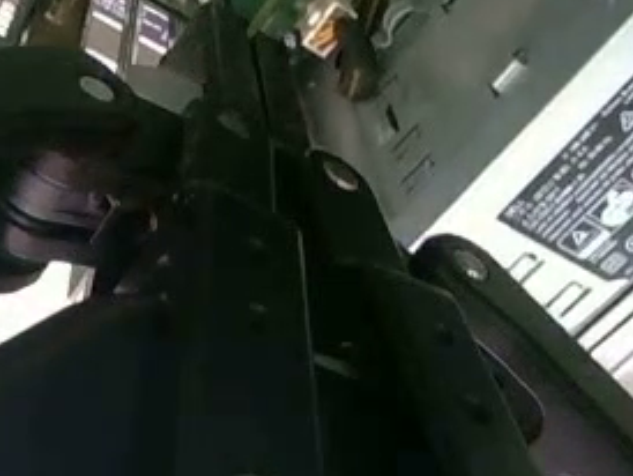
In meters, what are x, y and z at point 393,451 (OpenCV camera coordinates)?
(0.007, 0.020, 0.091)

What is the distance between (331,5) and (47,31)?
0.397 feet

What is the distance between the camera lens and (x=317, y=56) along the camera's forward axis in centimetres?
40.0

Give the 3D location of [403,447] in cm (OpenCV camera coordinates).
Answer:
(0.8, 1.9, 9.0)

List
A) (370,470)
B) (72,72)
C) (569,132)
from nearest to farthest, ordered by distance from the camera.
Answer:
(370,470) → (72,72) → (569,132)

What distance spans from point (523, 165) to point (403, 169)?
0.05 metres

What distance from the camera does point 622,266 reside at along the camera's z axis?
0.974 ft

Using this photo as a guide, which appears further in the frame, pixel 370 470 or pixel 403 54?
pixel 403 54

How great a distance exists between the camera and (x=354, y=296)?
10.8 cm

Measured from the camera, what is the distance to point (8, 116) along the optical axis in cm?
9.7

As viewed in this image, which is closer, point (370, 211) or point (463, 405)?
point (463, 405)

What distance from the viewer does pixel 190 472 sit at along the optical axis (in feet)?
0.22

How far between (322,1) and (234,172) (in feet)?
0.91

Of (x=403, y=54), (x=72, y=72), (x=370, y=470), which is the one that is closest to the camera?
(x=370, y=470)

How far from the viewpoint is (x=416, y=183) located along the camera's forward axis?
29.7 centimetres

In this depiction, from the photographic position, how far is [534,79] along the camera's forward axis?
0.27 metres

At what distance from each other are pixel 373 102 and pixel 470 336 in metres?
0.25

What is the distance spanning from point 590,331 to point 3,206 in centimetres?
23.8

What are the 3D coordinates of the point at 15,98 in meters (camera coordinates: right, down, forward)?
(-0.034, -0.016, 0.100)

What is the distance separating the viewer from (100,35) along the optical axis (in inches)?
12.80

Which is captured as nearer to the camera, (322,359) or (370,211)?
(322,359)

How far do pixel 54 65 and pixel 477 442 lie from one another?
0.07 meters

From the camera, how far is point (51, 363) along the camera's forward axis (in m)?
0.08
